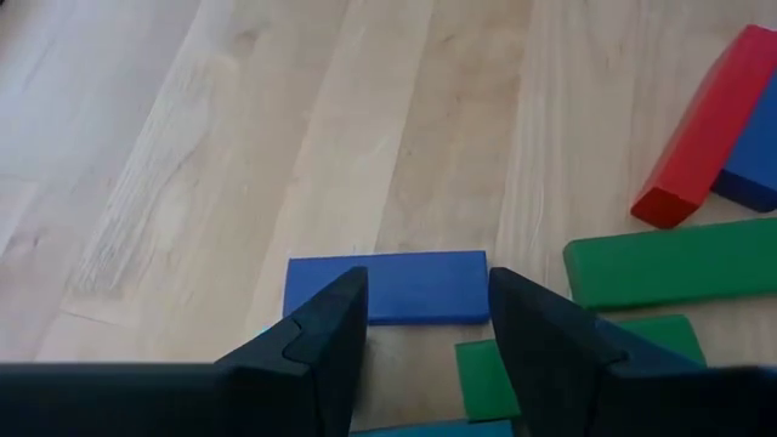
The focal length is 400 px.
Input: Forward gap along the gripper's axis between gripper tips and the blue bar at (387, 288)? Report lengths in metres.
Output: 0.029 m forward.
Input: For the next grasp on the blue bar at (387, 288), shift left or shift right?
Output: Should be left.
